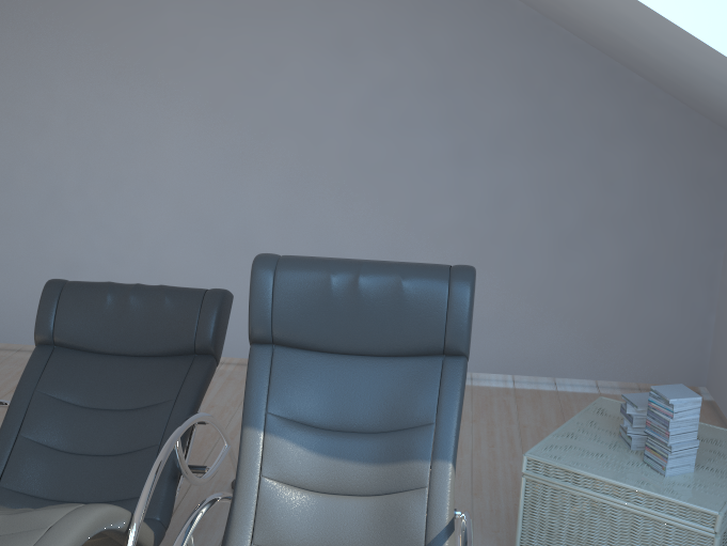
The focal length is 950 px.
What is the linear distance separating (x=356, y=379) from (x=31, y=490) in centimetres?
123

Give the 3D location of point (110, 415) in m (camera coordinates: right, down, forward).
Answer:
(-0.94, 0.53, 3.57)

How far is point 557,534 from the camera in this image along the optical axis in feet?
11.3

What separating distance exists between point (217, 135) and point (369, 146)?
866mm

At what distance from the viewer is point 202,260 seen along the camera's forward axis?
5.61 m

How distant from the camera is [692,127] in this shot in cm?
512

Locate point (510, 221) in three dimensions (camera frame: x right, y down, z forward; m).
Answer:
(0.84, -0.29, 5.36)

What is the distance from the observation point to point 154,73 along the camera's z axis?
537 centimetres

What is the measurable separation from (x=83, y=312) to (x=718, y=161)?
3437 mm

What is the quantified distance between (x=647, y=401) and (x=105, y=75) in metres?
3.52

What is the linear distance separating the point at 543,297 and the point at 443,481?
2.74m

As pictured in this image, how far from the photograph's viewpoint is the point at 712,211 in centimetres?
522

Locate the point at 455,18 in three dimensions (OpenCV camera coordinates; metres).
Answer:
(0.50, -1.37, 5.12)

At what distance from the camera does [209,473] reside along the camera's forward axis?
365 centimetres

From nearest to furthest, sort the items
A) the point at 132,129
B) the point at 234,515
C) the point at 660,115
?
the point at 234,515, the point at 660,115, the point at 132,129

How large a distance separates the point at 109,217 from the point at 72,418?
226 centimetres

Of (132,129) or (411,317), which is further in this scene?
(132,129)

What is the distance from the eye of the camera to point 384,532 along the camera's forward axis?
2.85 meters

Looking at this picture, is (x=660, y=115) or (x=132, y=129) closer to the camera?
(x=660, y=115)

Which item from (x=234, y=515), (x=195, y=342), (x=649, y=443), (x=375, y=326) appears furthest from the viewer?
(x=195, y=342)

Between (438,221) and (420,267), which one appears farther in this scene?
(438,221)

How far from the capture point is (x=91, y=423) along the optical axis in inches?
140

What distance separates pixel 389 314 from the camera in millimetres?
3064
